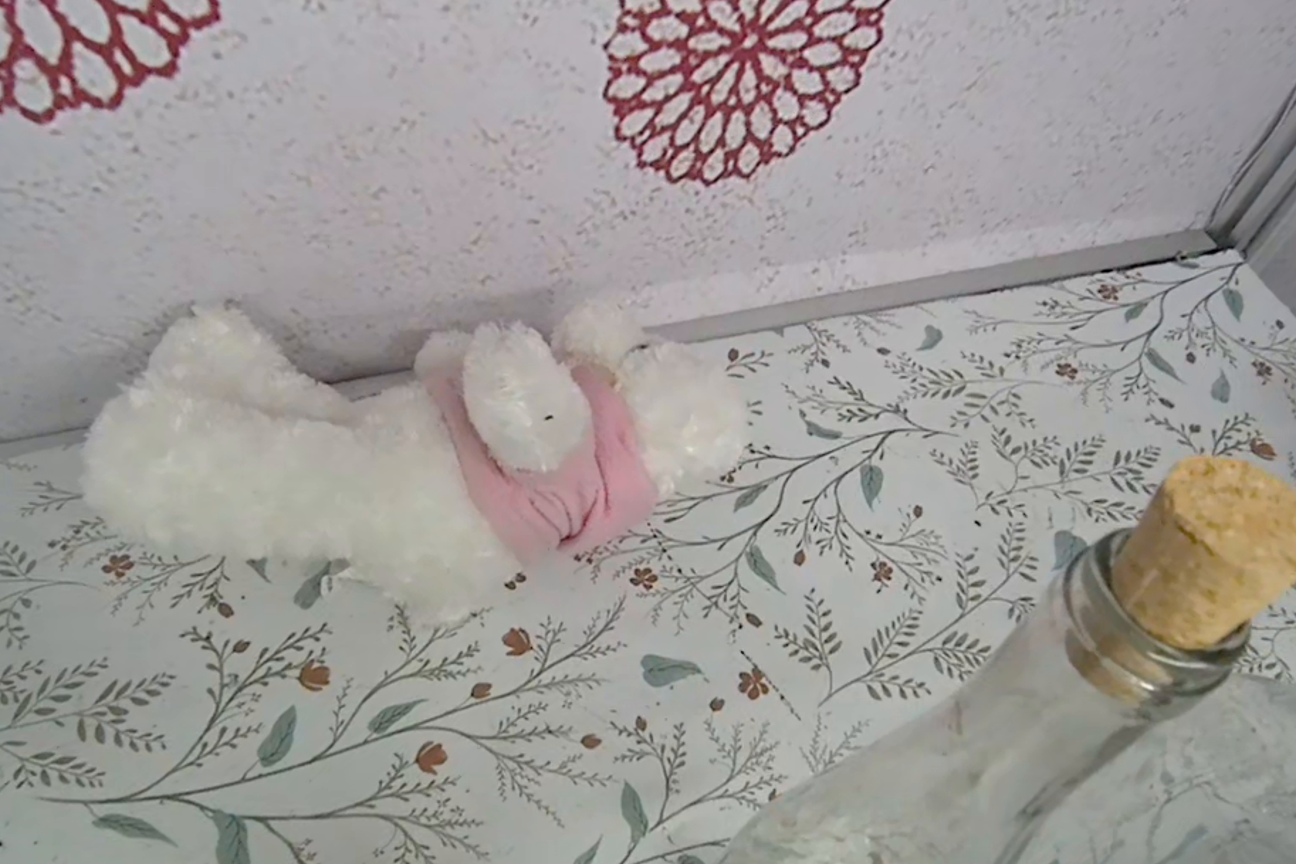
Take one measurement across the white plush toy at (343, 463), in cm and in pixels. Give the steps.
Physical size ~ 29.1 cm
Opposite edges: (82, 466), (737, 459)
Apparent size = sqrt((737 - 82)**2 + (466 - 459)**2) = 655 px
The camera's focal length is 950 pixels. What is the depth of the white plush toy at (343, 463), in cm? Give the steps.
Depth = focal length * physical size / apparent size = 950 * 29.1 / 655 = 42.2 cm
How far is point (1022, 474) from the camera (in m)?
0.577
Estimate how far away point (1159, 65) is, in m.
0.626
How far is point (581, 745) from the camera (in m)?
0.468
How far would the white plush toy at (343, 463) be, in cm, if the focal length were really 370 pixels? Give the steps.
Depth = focal length * physical size / apparent size = 370 * 29.1 / 655 = 16.4 cm
